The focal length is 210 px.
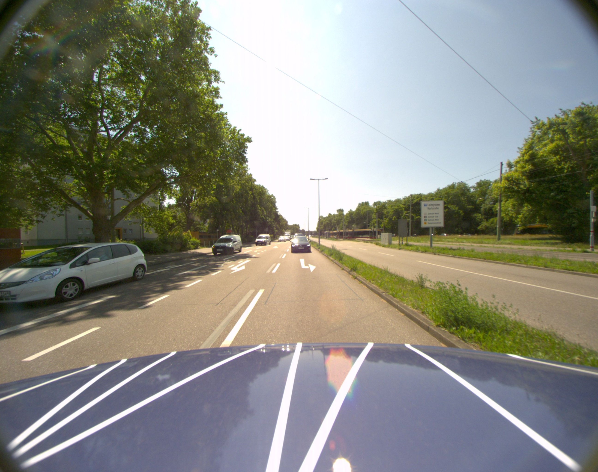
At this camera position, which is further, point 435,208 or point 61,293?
point 435,208

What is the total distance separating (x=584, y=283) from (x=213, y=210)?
35578mm

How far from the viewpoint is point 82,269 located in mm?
5999

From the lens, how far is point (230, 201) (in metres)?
40.2

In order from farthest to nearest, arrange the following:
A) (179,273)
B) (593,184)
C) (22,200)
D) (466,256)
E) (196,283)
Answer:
1. (593,184)
2. (22,200)
3. (466,256)
4. (179,273)
5. (196,283)

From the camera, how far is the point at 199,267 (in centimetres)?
1224

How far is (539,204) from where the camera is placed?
78.5 ft

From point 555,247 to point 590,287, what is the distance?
19784 mm

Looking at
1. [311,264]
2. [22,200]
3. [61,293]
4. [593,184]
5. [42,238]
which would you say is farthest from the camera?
[42,238]

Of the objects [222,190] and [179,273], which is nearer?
[179,273]

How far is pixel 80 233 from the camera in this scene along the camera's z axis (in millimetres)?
41660

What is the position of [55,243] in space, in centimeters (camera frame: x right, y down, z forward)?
(-4519, 88, 3880)

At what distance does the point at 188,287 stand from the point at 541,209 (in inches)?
1427

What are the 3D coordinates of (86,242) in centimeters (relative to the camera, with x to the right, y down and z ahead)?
(-3870, 72, 3796)

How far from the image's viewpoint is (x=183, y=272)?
1041 cm

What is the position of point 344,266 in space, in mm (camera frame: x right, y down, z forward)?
(2052, 1322, 9802)

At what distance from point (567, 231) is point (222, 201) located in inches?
1723

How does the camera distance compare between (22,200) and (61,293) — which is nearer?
(61,293)

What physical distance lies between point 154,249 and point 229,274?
1244 cm

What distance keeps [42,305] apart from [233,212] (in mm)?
38044

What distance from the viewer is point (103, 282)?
6.59 m

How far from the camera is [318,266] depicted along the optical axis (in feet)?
36.4

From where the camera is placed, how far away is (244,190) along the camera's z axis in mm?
44496
